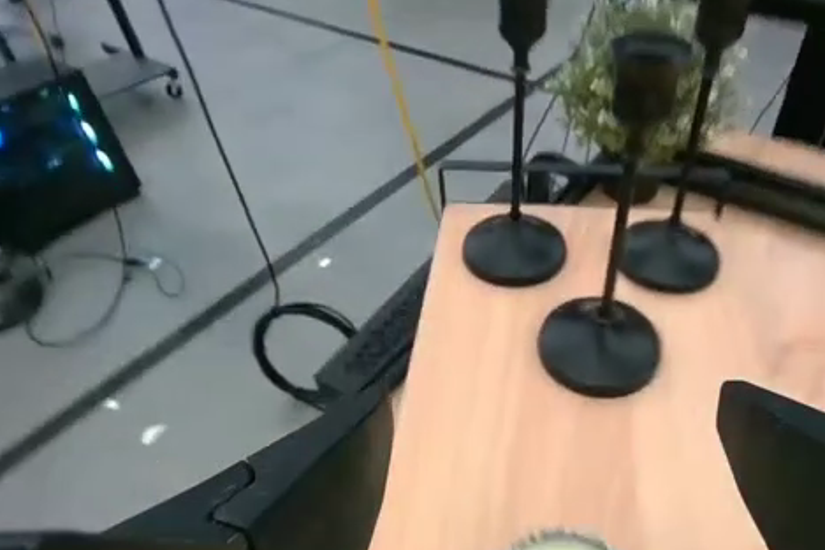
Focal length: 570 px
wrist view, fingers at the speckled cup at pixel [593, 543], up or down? down
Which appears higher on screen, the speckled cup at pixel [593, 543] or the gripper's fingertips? the gripper's fingertips
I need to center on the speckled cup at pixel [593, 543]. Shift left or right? right
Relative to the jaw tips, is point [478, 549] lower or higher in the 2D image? lower
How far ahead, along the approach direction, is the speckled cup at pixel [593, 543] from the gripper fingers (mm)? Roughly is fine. 71 millimeters
